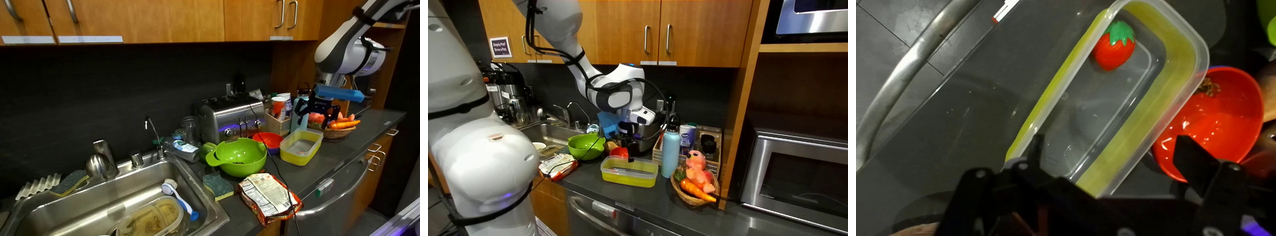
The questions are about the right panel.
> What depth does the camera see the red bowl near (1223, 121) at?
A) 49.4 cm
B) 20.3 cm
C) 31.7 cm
C) 31.7 cm
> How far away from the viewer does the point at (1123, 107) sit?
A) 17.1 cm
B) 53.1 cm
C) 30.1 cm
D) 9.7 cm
C) 30.1 cm
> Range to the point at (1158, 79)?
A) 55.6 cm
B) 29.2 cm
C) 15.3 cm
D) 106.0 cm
B) 29.2 cm
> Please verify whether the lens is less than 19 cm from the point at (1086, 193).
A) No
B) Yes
B) Yes
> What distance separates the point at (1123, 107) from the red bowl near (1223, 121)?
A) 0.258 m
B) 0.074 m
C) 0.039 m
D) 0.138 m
D) 0.138 m
